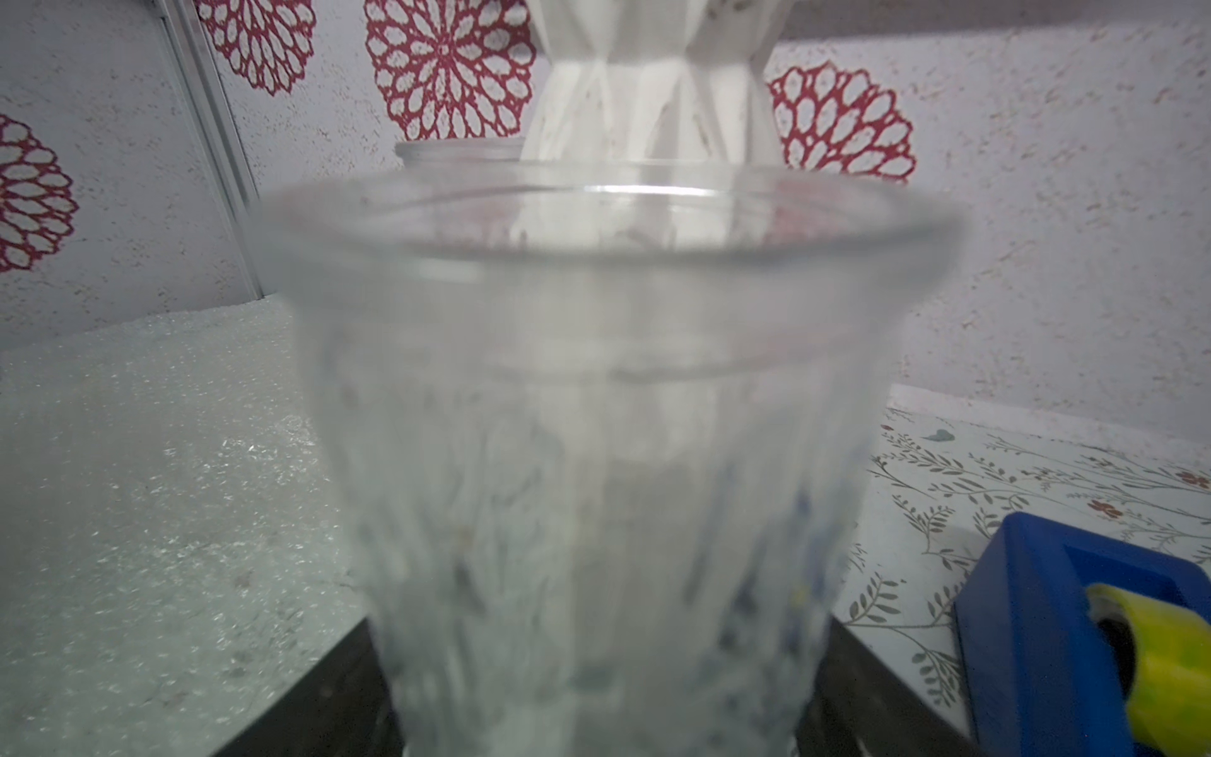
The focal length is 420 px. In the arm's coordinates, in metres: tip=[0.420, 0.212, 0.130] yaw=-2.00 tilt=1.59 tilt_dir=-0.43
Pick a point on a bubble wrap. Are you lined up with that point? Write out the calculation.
Bubble wrap: pixel (178, 595)
Spot straight below the gripper: below the image
Gap right in the image ≈ -0.228 m
Gap up in the image ≈ 0.088 m
Image right, in the arm's axes = (cos(yaw), sin(yaw)) = (cos(-2.00), sin(-2.00)) = (-0.416, -0.909)
Image up, in the arm's axes = (-sin(yaw), cos(yaw)) = (0.909, -0.416)
Move = gap right × image right + gap up × image up = -0.228 × (-0.416, -0.909) + 0.088 × (0.909, -0.416) = (0.175, 0.171) m
New position = tip + move = (0.420, 0.212) + (0.175, 0.171) = (0.595, 0.383) m
Length of the move = √(0.175² + 0.171²) = 0.245 m
Lined up (within 0.02 m)? 0.245 ≥ 0.02, so no
